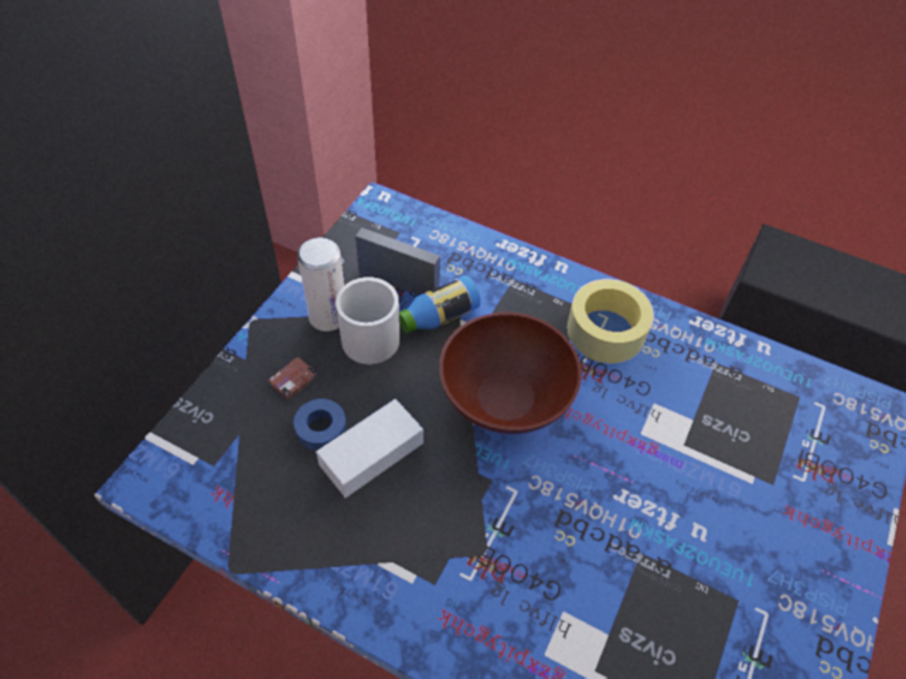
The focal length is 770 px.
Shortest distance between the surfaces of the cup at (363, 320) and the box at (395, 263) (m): 0.061 m
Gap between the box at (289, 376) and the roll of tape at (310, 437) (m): 0.030 m
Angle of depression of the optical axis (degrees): 53°
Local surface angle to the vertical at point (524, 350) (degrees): 43°
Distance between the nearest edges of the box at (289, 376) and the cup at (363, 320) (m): 0.050 m
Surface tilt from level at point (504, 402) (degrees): 0°
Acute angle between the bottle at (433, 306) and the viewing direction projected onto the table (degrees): 56°
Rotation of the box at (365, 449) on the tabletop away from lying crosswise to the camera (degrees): 40°
